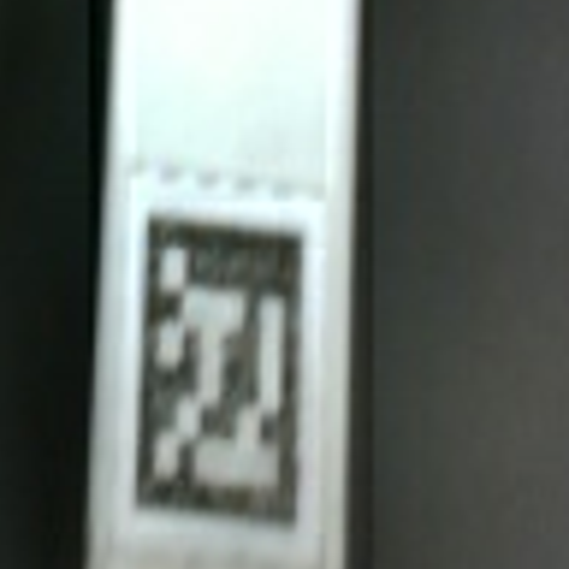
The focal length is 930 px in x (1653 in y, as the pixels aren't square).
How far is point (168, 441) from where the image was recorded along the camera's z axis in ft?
0.364

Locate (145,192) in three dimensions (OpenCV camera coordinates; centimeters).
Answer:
(-1.7, -0.6, 11.1)

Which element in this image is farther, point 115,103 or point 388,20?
point 388,20

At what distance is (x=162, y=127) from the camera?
0.367ft

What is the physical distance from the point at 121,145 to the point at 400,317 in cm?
5.4

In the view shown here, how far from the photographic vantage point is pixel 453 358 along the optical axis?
0.494ft

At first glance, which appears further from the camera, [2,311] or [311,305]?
[2,311]

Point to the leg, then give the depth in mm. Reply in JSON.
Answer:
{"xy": [234, 204], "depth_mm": 113}

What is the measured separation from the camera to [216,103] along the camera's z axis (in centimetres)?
11.3

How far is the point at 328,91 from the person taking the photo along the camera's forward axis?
116 millimetres

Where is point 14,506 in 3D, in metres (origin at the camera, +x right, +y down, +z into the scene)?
(-0.039, 0.019, 0.135)

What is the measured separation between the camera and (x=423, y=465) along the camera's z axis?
0.489 ft

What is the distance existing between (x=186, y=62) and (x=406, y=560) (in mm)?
60

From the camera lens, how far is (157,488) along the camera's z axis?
11.0cm

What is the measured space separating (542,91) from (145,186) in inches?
2.85

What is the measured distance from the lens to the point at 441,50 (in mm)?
151

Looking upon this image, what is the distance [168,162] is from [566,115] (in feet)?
0.238

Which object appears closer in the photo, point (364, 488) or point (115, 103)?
point (115, 103)
